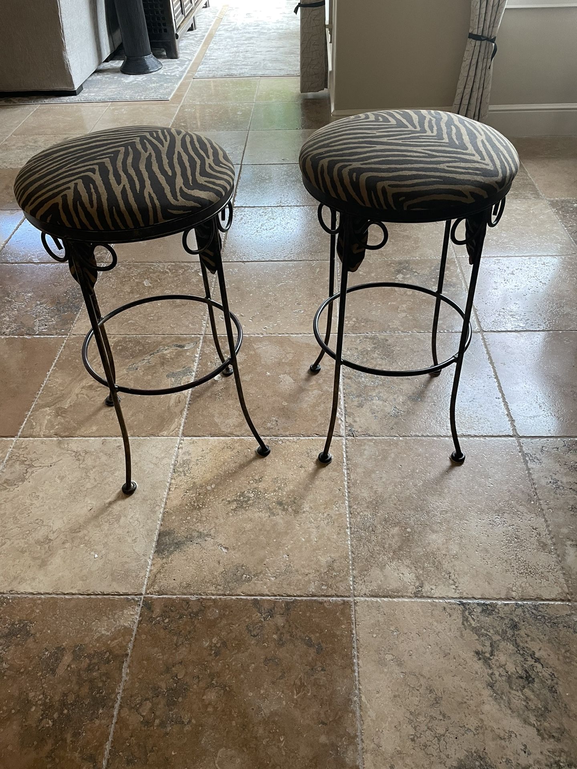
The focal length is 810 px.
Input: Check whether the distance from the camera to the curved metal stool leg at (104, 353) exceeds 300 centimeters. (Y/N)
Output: N
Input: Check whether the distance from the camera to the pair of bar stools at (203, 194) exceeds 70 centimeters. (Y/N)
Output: Y
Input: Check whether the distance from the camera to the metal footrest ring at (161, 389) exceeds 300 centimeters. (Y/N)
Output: N
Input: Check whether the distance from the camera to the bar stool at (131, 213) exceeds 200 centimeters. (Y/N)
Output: N
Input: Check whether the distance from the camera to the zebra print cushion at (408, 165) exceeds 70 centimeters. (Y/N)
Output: Y
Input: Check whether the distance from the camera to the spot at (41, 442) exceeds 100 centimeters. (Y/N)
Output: Y
